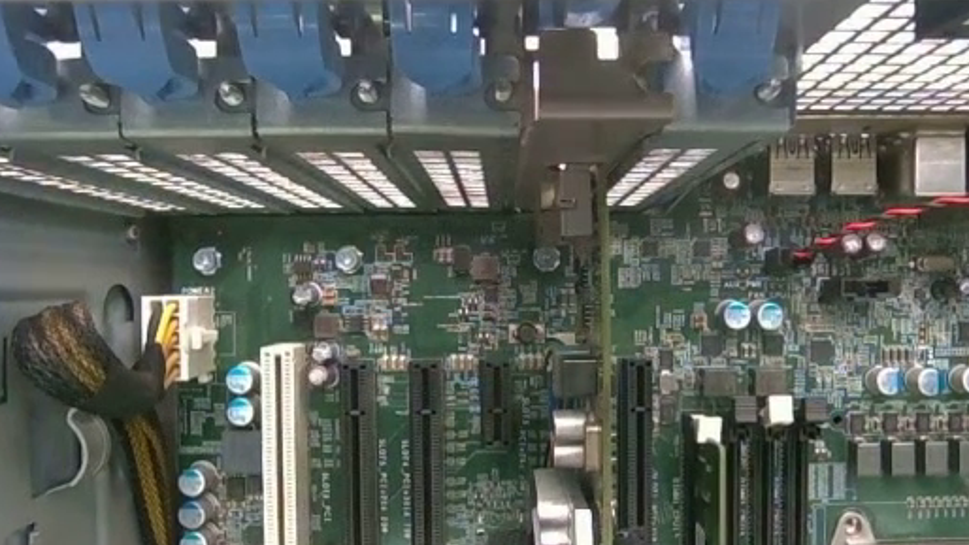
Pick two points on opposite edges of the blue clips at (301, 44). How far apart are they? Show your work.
Real size ~ 1.3 cm
Endpoints: (241, 56), (334, 38)
Apparent size = sqrt((334 - 241)**2 + (56 - 38)**2) = 95 px
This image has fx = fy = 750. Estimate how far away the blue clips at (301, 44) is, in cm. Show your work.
Distance from the camera = focal length * real size / apparent size = 750 * 1.3 / 95 = 10.3 cm
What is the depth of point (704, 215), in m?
0.223
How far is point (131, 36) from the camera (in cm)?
9.7
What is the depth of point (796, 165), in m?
0.207
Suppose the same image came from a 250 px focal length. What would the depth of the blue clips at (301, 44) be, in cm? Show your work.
Distance from the camera = focal length * real size / apparent size = 250 * 1.3 / 95 = 3.4 cm
